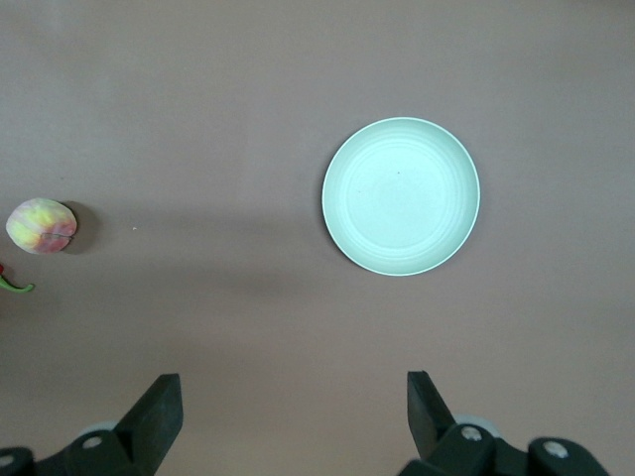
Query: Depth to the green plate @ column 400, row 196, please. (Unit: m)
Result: 0.562 meters
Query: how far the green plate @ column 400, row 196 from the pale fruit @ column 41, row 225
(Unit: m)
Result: 0.496 meters
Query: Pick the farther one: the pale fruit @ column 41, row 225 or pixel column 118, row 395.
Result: pixel column 118, row 395
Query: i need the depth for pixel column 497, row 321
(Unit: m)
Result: 0.592 meters
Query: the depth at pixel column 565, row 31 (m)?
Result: 0.535 meters
